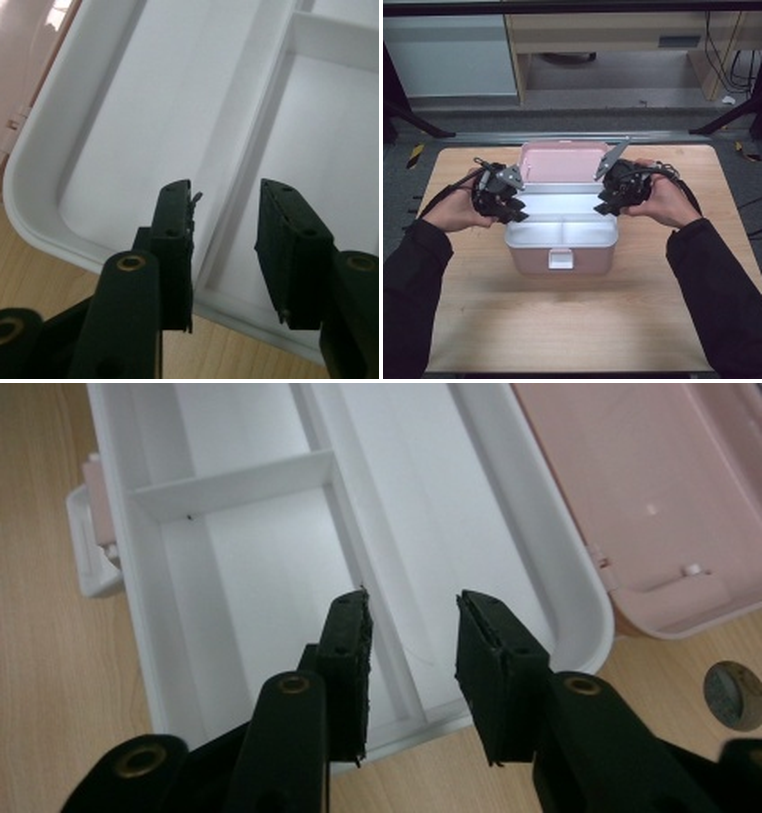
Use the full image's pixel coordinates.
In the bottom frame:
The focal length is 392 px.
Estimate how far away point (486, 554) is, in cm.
16.8
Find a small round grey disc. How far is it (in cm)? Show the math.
Pixel: (732, 694)
Edge pixels: (732, 661), (732, 729)
Size in pixels = 729 - 661 = 68 px
True size ≈ 4.9 cm
Distance = focal length · true size / size in pixels = 392 · 4.9 / 68 = 28.2 cm
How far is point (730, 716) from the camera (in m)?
0.28
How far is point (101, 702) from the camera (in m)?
0.23
